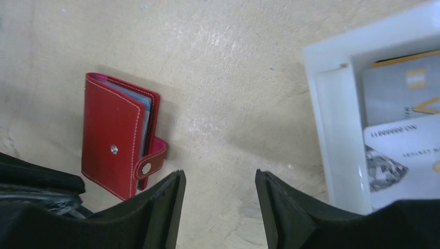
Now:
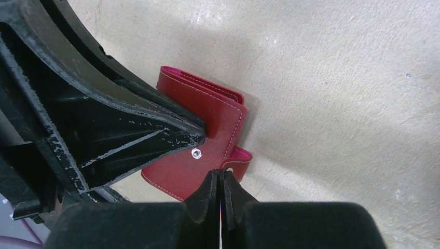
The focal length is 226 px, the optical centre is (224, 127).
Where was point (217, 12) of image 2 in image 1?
[131, 25]
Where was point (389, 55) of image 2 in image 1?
[257, 55]
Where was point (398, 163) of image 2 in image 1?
[276, 138]
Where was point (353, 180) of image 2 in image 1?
[249, 156]
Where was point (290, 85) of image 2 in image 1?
[193, 83]
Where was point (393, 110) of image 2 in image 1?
[266, 96]
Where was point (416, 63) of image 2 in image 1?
[275, 59]
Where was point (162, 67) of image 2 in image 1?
[87, 74]
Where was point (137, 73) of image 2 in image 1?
[72, 80]
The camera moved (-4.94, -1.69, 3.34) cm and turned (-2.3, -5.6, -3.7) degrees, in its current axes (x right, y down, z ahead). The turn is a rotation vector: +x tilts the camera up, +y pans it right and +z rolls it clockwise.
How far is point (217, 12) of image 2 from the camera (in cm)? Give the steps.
Same point in image 1: (131, 25)
Lens distortion: small
With the camera's turn undone = (131, 25) rotated by (2.3, 5.6, 3.7) degrees = (161, 12)
Parallax in x = 161 − 217 = -56 px
Pixels from centre = 161 − 224 = -63 px
Depth = (focal length × move right − pixels from centre × move ahead) / parallax = (226 × (-4.94) − (-63) × 3.34) / (-56) = (-1116.44 − (-210.42)) / (-56) = -906.02 / (-56) = 16.2 cm
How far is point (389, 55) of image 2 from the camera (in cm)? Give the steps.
Same point in image 1: (257, 55)
Lens distortion: small
With the camera's turn undone = (257, 55) rotated by (2.3, 5.6, 3.7) degrees = (286, 46)
Parallax in x = 286 − 389 = -103 px
Pixels from centre = 286 − 224 = 62 px
Depth = (focal length × move right − pixels from centre × move ahead) / parallax = (226 × (-4.94) − 62 × 3.34) / (-103) = (-1116.44 − 207.08) / (-103) = -1323.52 / (-103) = 12.8 cm
